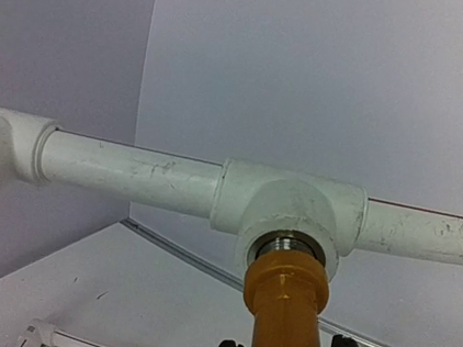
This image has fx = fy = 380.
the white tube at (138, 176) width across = 2.3 cm.
